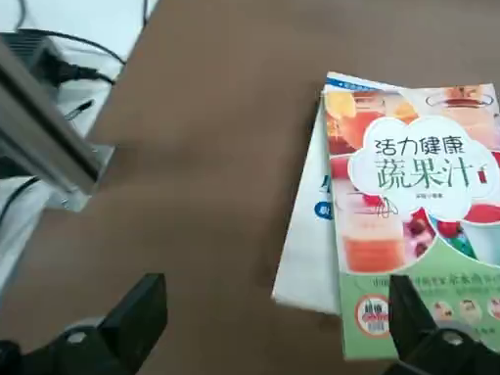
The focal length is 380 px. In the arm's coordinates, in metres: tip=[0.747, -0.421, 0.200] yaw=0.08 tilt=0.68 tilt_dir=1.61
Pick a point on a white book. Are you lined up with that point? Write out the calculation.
White book: pixel (306, 233)
Where the gripper would land if it went straight down: (288, 336)
Error right in the picture ≈ 0.015 m
Error up in the picture ≈ 0.077 m
Picture right, in the arm's axes = (cos(yaw), sin(yaw)) = (cos(0.08), sin(0.08)) = (0.997, 0.080)
Picture up, in the arm's axes = (-sin(yaw), cos(yaw)) = (-0.080, 0.997)
Move = error right · picture right + error up · picture up = 0.015 · (0.997, 0.080) + 0.077 · (-0.080, 0.997) = (0.009, 0.078) m
New position = tip + move = (0.747, -0.421) + (0.009, 0.078) = (0.756, -0.343) m
Length of the move = √(0.009² + 0.078²) = 0.079 m
Lined up (within 0.02 m)? 0.079 ≥ 0.02, so no
